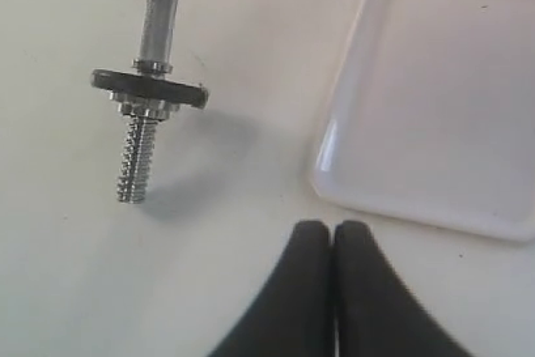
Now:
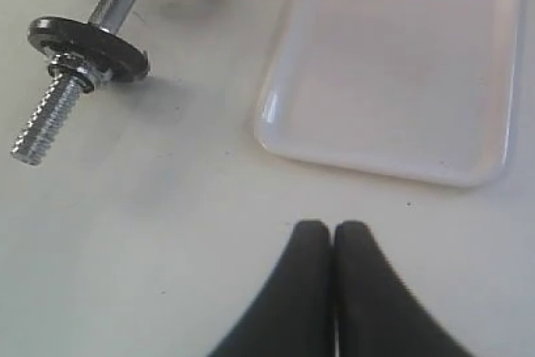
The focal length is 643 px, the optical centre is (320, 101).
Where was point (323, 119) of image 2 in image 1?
[377, 167]
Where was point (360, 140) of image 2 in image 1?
[413, 189]
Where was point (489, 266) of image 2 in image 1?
out of view
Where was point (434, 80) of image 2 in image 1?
[487, 130]
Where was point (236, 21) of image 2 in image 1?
[292, 67]
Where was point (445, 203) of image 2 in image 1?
[498, 256]
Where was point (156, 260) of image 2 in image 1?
[215, 304]
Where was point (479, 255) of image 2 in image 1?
[532, 311]
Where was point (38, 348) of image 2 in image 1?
out of view
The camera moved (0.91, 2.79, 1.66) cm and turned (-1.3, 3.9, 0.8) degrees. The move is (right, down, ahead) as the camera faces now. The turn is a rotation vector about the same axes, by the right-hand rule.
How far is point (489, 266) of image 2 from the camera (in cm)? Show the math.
Match in image 1: out of view, so can't triangulate
Depth: about 45.9 cm
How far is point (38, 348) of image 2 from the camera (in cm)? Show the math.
Match in image 1: out of view, so can't triangulate
Depth: about 45.1 cm
